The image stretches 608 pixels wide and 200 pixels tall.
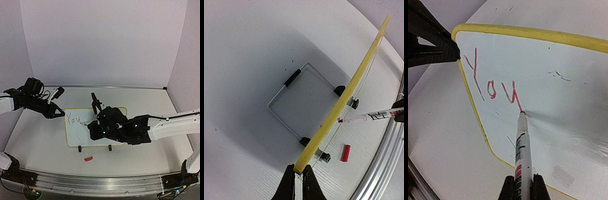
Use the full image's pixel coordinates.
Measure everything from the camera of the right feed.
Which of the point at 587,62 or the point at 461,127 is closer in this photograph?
the point at 587,62

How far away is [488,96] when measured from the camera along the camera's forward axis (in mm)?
183

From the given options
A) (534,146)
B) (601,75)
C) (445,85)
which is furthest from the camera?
(445,85)

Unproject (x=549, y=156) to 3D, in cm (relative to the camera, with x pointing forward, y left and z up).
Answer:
(17.8, -4.3, -6.0)

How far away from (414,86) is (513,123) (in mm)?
467

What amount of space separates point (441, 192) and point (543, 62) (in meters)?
0.337

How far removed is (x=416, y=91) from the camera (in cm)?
50.8

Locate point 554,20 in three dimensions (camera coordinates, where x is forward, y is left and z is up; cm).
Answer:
(40.3, -11.5, 19.8)

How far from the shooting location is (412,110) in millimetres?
474

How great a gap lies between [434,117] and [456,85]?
96 mm

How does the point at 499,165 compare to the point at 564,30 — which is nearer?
the point at 499,165

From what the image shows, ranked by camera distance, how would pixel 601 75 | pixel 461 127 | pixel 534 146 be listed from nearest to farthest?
pixel 601 75, pixel 534 146, pixel 461 127

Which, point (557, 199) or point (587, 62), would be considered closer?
point (587, 62)

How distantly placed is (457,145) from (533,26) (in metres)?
0.337

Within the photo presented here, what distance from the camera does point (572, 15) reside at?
0.390 m

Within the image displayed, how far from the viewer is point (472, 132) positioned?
1.152 feet

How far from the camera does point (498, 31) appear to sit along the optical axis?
4.81 inches

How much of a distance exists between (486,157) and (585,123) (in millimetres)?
232

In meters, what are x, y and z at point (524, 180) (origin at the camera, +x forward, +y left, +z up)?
(0.090, -0.008, -0.044)

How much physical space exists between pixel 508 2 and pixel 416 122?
0.466 m

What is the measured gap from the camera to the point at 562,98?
12.1 cm

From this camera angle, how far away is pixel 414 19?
0.142 m

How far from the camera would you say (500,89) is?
0.162m
